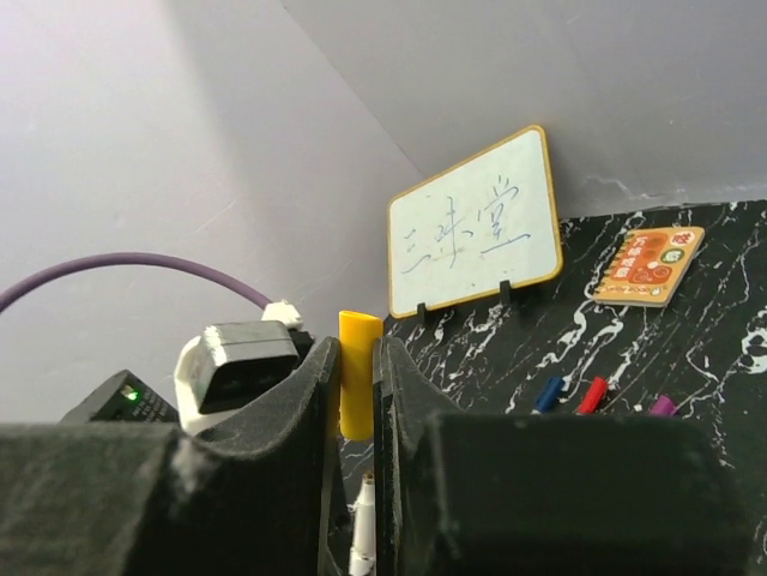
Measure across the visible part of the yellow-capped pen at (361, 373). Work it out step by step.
True size ≈ 4.1 cm
Opposite edges: (361, 313), (361, 439)
Size in pixels = 439 - 313 = 126 px
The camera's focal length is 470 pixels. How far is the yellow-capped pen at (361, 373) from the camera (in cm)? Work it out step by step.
Depth = focal length × true size / size in pixels = 470 × 4.1 / 126 = 15.3 cm
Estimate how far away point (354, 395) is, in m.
0.15
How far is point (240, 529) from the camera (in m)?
0.05
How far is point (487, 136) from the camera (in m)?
0.70
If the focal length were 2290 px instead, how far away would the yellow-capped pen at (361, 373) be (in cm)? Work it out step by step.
Depth = focal length × true size / size in pixels = 2290 × 4.1 / 126 = 74.5 cm
